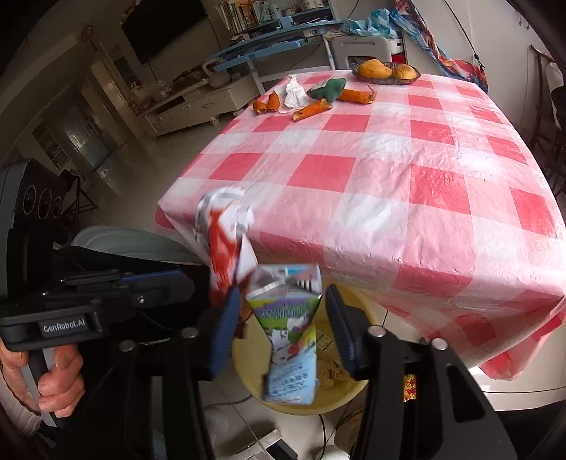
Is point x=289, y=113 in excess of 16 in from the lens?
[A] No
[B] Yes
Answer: [A] No
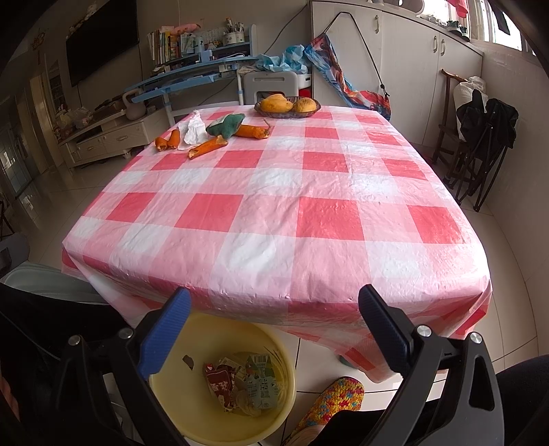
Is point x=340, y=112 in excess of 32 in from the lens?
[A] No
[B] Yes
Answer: [A] No
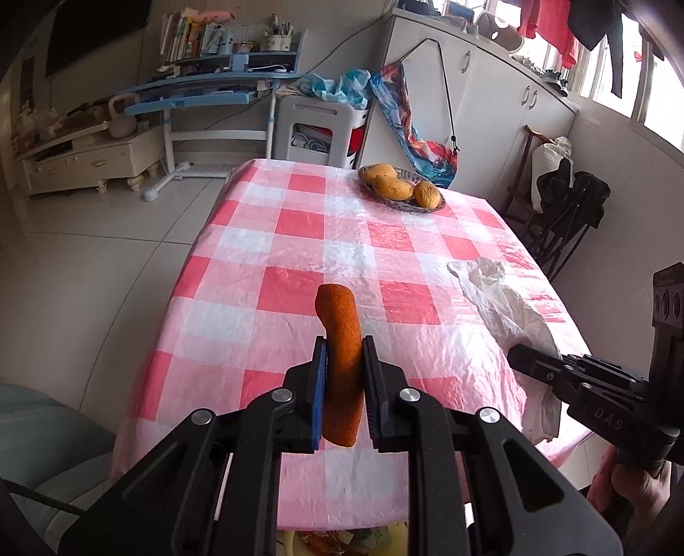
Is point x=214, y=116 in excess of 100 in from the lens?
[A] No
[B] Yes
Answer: [A] No
